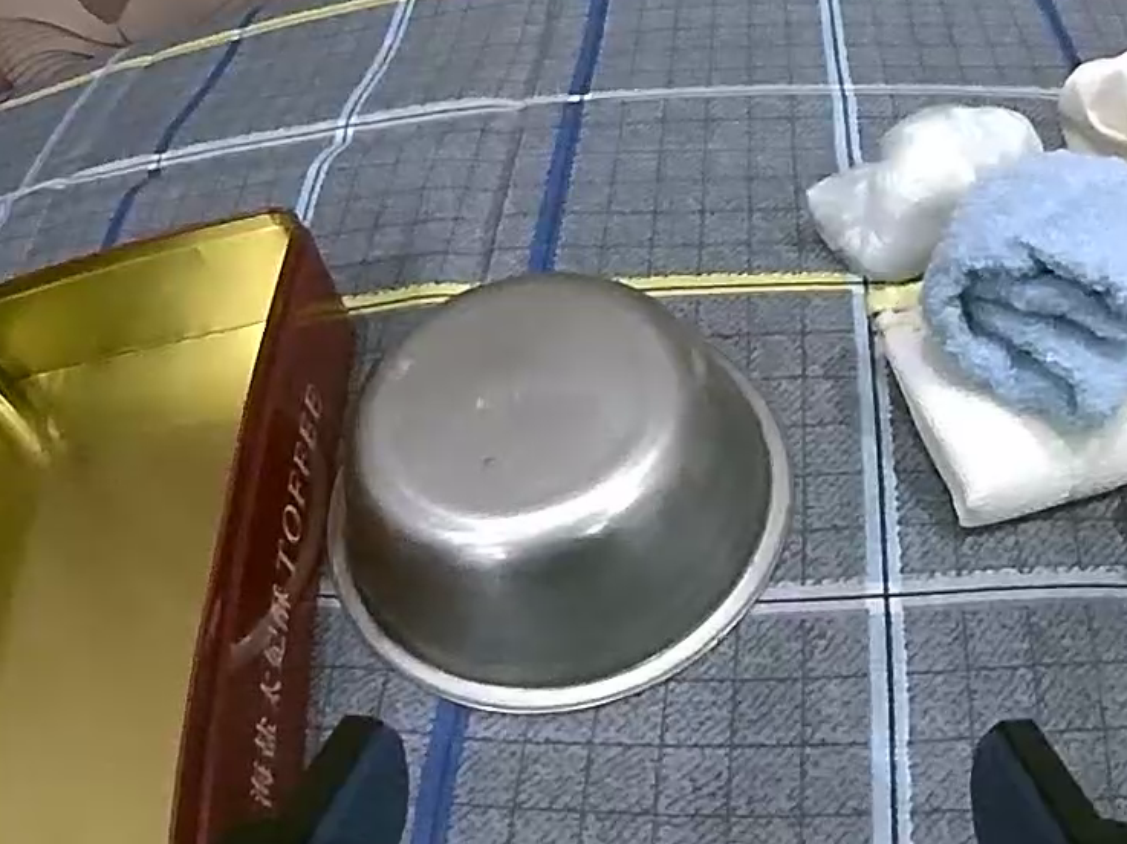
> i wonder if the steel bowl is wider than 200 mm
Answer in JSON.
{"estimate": false}
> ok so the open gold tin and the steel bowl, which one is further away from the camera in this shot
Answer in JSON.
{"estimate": "open gold tin"}
